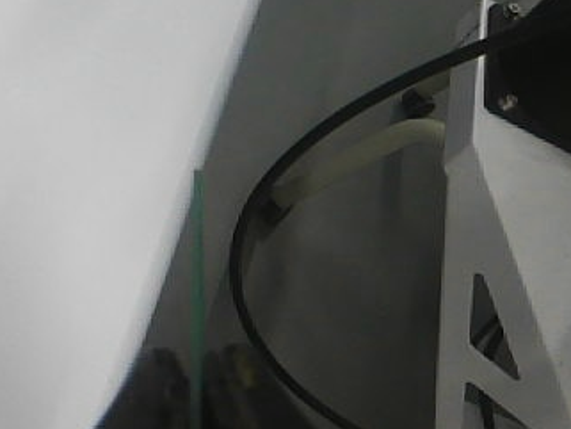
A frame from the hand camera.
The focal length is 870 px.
the surface at (383, 276) z distance from camera (cm) = 144.1
the surface at (98, 266) z distance from camera (cm) = 28.5
the surface at (552, 351) z distance from camera (cm) = 43.9
the surface at (564, 8) z distance from camera (cm) = 42.9
